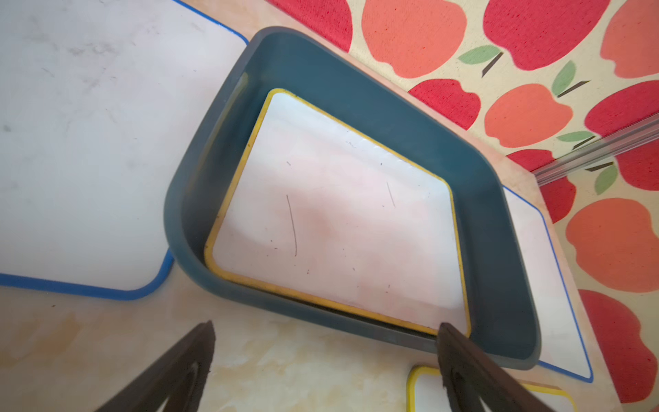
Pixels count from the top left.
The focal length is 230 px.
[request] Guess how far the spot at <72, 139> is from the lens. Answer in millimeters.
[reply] 171 mm
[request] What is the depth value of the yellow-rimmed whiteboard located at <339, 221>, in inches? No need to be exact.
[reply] 9 in
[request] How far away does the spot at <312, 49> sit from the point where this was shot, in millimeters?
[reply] 247 mm
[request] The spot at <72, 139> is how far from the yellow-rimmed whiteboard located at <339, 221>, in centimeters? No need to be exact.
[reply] 22 cm
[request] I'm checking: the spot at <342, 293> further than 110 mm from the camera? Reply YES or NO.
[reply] YES
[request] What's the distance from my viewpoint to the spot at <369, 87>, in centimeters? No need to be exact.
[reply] 27 cm
